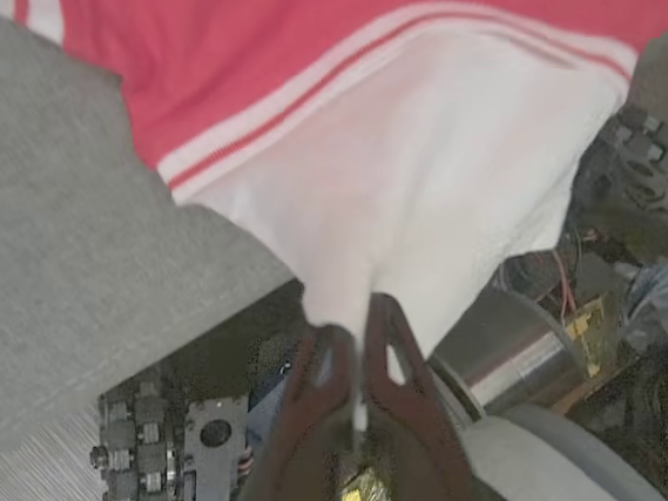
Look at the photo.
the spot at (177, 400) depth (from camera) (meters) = 0.443
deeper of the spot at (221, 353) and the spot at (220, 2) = spot at (221, 353)
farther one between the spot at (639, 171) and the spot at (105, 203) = spot at (639, 171)
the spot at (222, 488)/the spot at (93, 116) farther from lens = spot at (222, 488)
